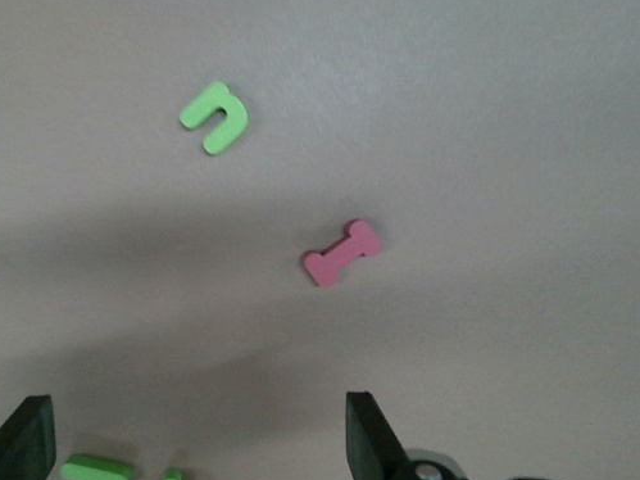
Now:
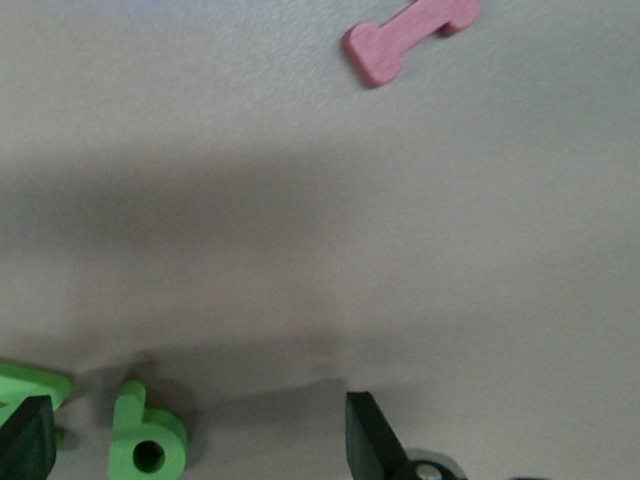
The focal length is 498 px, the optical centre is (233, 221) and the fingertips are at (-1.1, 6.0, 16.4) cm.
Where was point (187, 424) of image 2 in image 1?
out of view
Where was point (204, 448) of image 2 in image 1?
out of view
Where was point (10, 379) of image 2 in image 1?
[91, 468]
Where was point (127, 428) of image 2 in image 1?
out of view
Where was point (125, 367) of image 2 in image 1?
[167, 459]
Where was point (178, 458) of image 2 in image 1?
out of view
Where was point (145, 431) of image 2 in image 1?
out of view
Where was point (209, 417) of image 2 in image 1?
out of view
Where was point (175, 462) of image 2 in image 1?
out of view
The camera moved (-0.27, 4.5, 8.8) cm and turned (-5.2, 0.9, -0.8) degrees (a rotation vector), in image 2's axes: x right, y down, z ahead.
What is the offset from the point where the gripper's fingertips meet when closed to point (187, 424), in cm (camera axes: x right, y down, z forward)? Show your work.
Same point in image 1: out of view, so can't triangulate
Estimated depth ≈ 15.9 cm
Right of the camera = (x − centre x) × depth / focal length = (187 − 233) × 15.9 / 498 = -1.5 cm
Down from the camera = (y − centre y) × depth / focal length = (424 − 221) × 15.9 / 498 = 6.5 cm
From the fingertips = (right, down, depth) − fingertips = (-1.5, 6.5, 15.9) − (-1.1, 6.0, 16.4) = (-0.4, 0.5, -0.5) cm
Is that point where the fingertips would close? yes
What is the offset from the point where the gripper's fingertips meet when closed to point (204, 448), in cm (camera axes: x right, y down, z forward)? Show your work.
Same point in image 1: out of view, so can't triangulate
Estimated depth ≈ 16.1 cm
Right of the camera = (x − centre x) × depth / focal length = (204 − 233) × 16.1 / 498 = -0.9 cm
Down from the camera = (y − centre y) × depth / focal length = (448 − 221) × 16.1 / 498 = 7.3 cm
From the fingertips = (right, down, depth) − fingertips = (-0.9, 7.3, 16.1) − (-1.1, 6.0, 16.4) = (0.2, 1.3, -0.3) cm
Is that point where the fingertips would close? maybe
